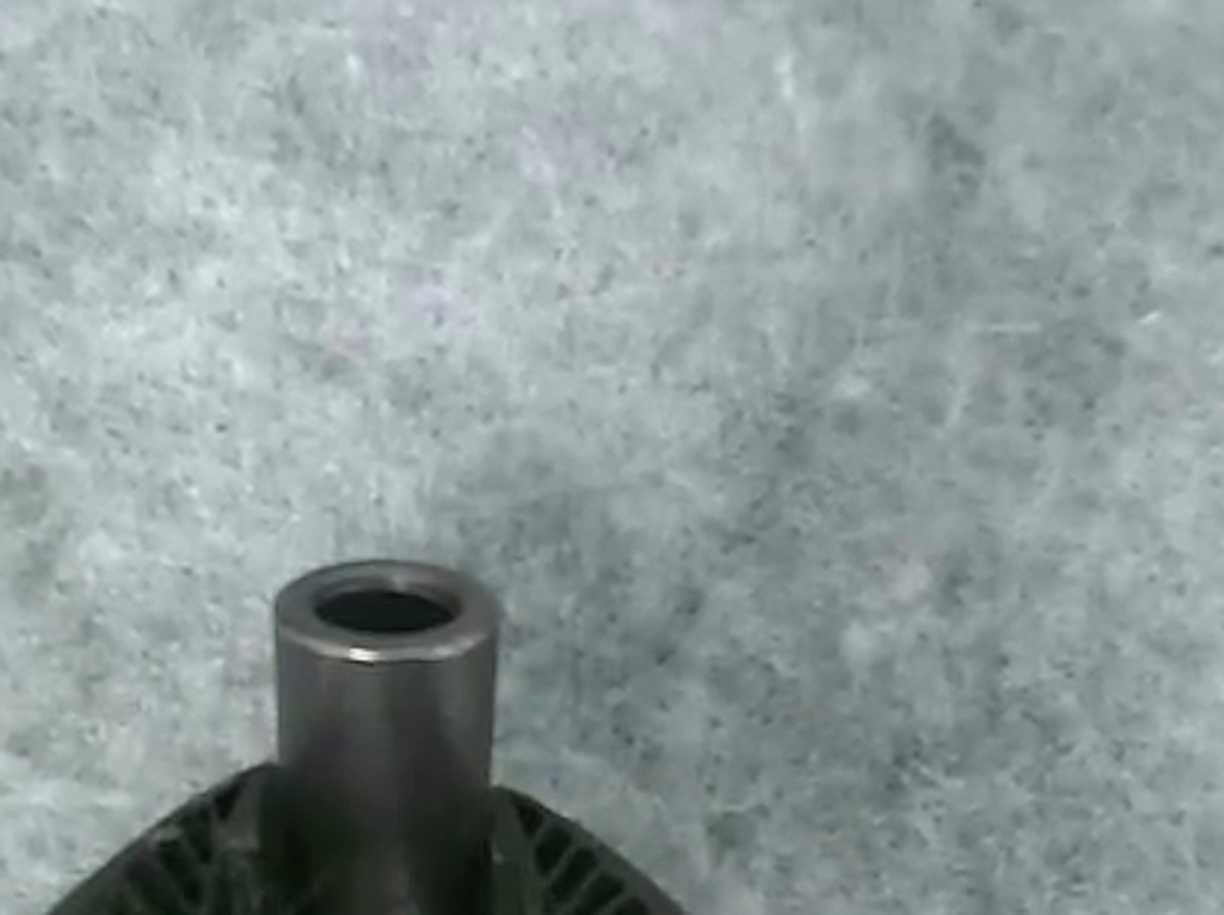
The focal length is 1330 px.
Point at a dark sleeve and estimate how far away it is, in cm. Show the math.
Pixel: (380, 738)
Endpoints: (291, 783), (490, 783)
Size in pixels = 490 - 291 = 199 px
Real size ≈ 1.8 cm
Depth = focal length · real size / size in pixels = 1330 · 1.8 / 199 = 12.0 cm
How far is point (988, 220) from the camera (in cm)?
15.2
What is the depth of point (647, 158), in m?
0.15
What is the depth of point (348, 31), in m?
0.15
